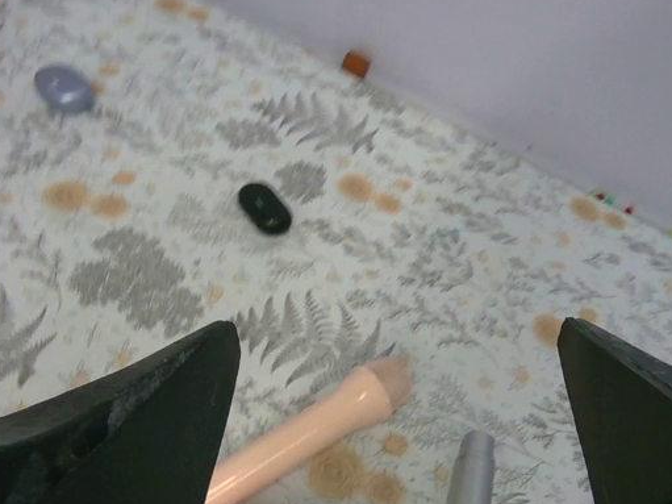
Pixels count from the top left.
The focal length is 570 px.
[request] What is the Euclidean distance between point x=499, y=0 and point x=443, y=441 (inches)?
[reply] Roughly 18.9in.
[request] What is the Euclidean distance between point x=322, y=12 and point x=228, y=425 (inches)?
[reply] Roughly 21.3in.
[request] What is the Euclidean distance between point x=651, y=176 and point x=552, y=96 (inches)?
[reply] Roughly 6.4in.
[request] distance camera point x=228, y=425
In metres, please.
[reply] Roughly 0.464m.
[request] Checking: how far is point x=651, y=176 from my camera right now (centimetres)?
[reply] Roughly 67.2cm.
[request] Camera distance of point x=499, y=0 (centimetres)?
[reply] Roughly 62.9cm.
